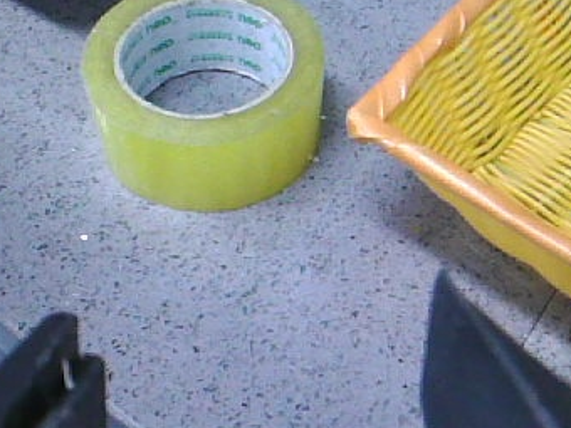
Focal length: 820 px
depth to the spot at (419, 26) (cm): 45.2
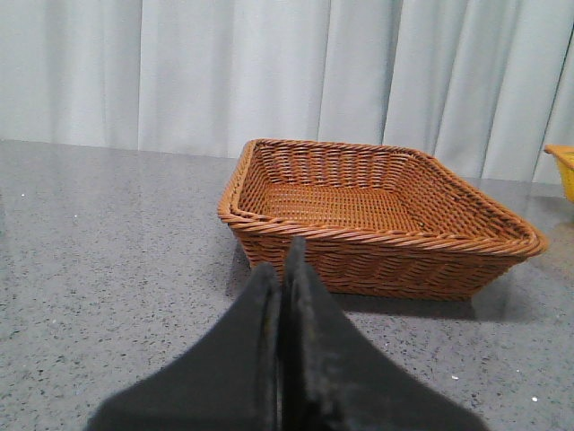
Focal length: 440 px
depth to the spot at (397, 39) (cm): 73.1
